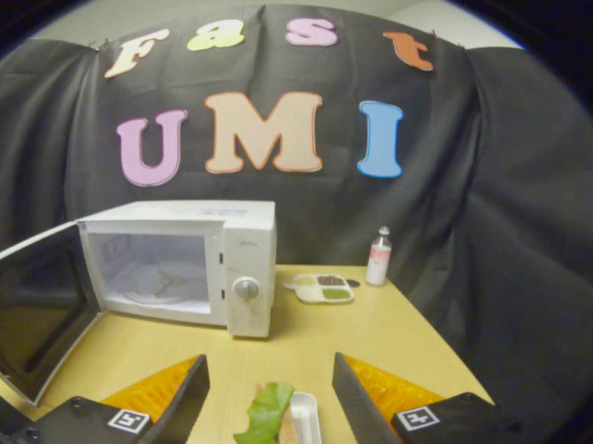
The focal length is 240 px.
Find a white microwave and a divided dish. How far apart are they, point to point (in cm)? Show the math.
White microwave: pixel (208, 264), depth: about 43.1 cm
Divided dish: pixel (324, 288), depth: about 67.7 cm
Offset across the image: about 27.9 cm
Depth offset = 67.7 - 43.1 = 24.6 cm
Distance = sqrt(offset across the image^2 + depth offset^2) = sqrt(27.9^2 + 24.6^2) = 37.2 cm
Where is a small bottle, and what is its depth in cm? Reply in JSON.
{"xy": [380, 256], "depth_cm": 65.8}
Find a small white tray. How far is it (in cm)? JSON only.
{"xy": [309, 434], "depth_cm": 24.3}
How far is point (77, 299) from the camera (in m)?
0.40
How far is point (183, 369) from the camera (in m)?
0.12
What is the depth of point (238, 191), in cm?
74.7
